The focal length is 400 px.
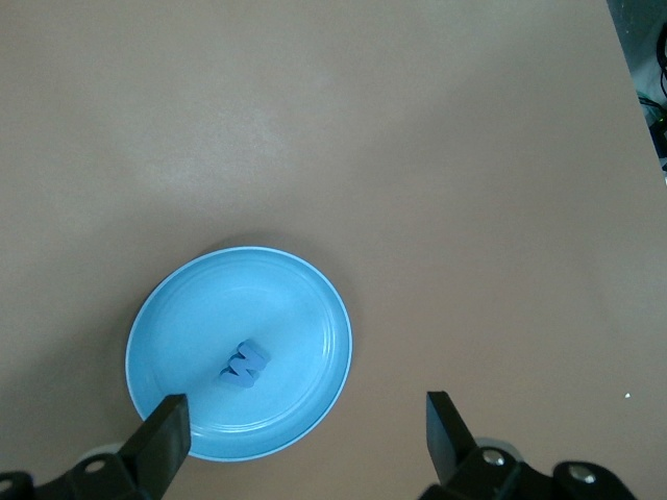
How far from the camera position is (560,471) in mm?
97

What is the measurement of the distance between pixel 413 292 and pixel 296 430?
0.600 feet

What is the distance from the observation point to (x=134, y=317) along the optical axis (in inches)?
13.72

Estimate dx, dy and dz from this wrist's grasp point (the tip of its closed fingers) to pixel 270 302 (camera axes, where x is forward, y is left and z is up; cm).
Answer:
(21.6, 5.0, 1.2)

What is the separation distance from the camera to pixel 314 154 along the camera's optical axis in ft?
1.258

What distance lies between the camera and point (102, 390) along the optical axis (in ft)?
1.135

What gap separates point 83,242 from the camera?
1.083ft

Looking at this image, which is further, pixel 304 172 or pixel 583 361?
pixel 583 361

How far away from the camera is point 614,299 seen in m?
0.533

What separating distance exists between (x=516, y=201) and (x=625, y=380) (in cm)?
32.4

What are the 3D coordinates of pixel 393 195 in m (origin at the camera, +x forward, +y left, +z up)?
(0.414, -0.059, 0.058)

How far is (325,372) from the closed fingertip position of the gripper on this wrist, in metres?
0.242

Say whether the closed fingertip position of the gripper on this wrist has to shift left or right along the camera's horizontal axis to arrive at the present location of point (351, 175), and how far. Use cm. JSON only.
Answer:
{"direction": "right", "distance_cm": 2.7}

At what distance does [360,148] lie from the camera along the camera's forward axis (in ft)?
1.304

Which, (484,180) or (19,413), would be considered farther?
(484,180)

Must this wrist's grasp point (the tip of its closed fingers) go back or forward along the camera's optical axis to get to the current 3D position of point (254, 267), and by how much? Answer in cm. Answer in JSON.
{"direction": "forward", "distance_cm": 20.4}

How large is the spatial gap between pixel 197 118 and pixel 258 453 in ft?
1.008

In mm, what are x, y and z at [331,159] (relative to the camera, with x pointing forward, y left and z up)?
(390, 4, 89)

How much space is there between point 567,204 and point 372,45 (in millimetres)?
303

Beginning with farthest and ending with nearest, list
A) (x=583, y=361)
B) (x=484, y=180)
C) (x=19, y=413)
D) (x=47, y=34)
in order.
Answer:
(x=583, y=361)
(x=484, y=180)
(x=19, y=413)
(x=47, y=34)

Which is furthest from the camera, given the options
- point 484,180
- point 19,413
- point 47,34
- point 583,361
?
point 583,361

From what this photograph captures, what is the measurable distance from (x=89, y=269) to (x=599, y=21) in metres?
0.609

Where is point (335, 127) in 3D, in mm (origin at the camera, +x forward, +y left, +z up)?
(387, 0, 119)

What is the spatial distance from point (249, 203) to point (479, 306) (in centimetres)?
28.4

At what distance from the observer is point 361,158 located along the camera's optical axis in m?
0.399

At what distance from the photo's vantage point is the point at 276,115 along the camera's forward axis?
0.369m

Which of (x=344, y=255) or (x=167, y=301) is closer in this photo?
(x=167, y=301)
